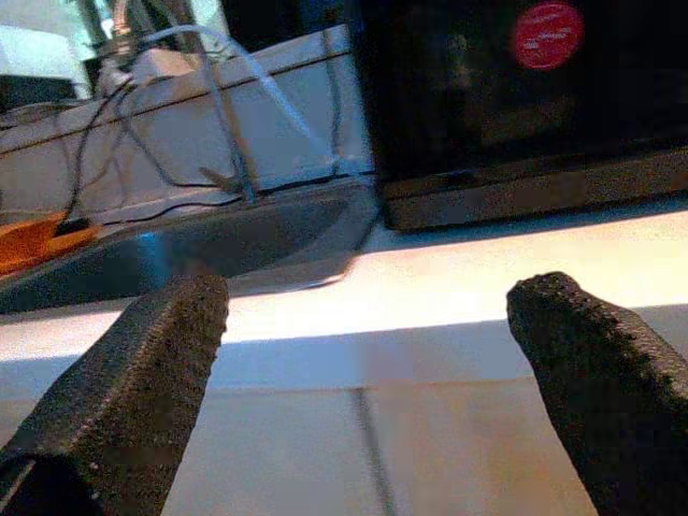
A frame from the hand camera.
farther from camera (the surface at (283, 173) vs the surface at (661, 317)): The surface at (283, 173).
the surface at (509, 165) vs the surface at (220, 213) nearer camera: The surface at (509, 165).
the surface at (352, 401) or the surface at (67, 271) farther away: The surface at (67, 271).
